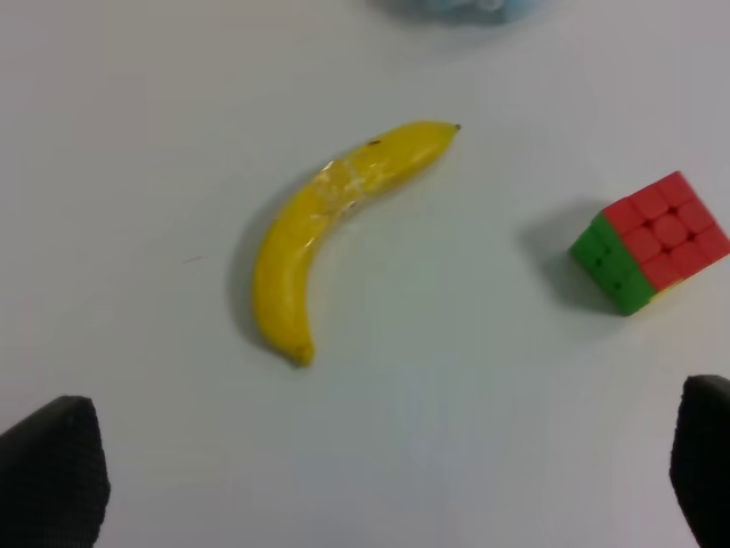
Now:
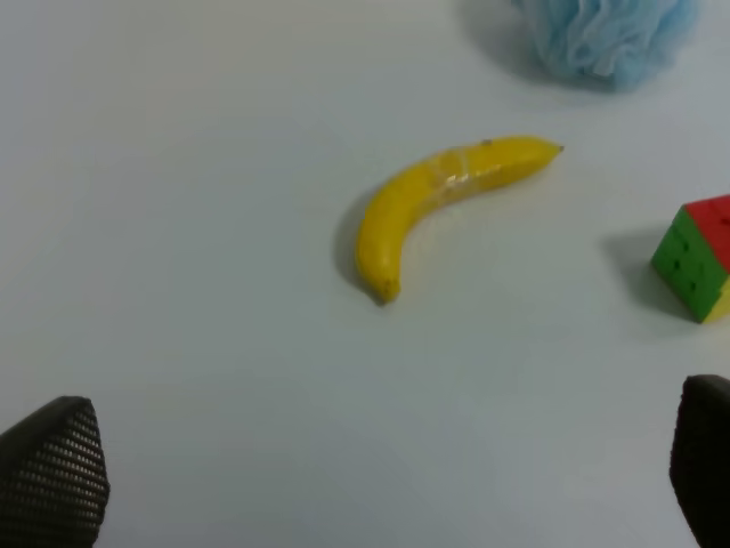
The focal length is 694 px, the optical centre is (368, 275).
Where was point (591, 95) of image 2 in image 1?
[482, 32]
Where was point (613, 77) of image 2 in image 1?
[502, 9]
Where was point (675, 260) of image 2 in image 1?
[597, 258]
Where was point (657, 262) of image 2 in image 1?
[576, 252]
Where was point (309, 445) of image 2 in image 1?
out of view
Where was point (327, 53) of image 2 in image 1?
[158, 22]
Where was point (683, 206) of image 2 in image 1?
[601, 210]
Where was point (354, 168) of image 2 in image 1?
[228, 191]
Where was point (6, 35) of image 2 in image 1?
out of view
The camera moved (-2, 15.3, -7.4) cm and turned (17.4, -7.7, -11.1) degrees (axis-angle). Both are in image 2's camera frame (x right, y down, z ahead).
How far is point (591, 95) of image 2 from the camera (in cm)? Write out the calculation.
Same point in image 1: (482, 32)
Lens distortion: small
Corrected for the turn = (482, 32) rotated by (-17.4, 7.7, 11.1) degrees = (596, 281)
Disparity in y = 281 − 95 = 186 px
Pixels from centre = 281 − 275 = 6 px
Depth = (focal length × move down − pixels from centre × move ahead) ÷ disparity = (694 × 15.3 − 6 × (-7.4)) ÷ 186 = (10618.2 − (-44.4)) ÷ 186 = 10662.6 ÷ 186 = 57.3 cm
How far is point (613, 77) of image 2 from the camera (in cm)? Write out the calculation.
Same point in image 1: (502, 9)
Lens distortion: small
Corrected for the turn = (502, 9) rotated by (-17.4, 7.7, 11.1) degrees = (619, 263)
Disparity in y = 263 − 77 = 186 px
Pixels from centre = 263 − 275 = -12 px
Depth = (focal length × move down − pixels from centre × move ahead) ÷ disparity = (694 × 15.3 − (-12) × (-7.4)) ÷ 186 = (10618.2 − 88.8) ÷ 186 = 10529.4 ÷ 186 = 56.6 cm
